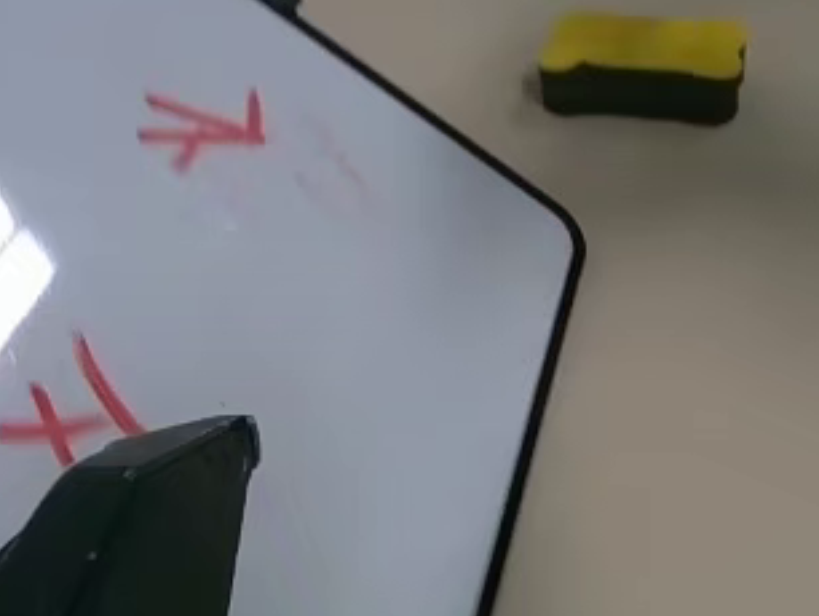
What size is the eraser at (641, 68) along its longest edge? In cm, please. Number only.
6.5

